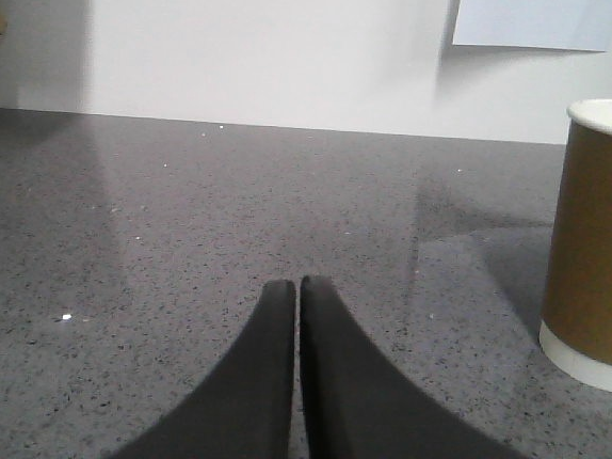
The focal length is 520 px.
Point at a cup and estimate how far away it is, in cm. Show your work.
Position in the image: (599, 247)
Edge pixels: (592, 99), (592, 385)
Size in pixels = 385 - 99 = 286 px
Real size ≈ 15.0 cm
Depth = focal length × real size / size in pixels = 520 × 15.0 / 286 = 27.3 cm
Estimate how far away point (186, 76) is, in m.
0.653
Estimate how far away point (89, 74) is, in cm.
66.2
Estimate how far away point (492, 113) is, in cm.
63.6
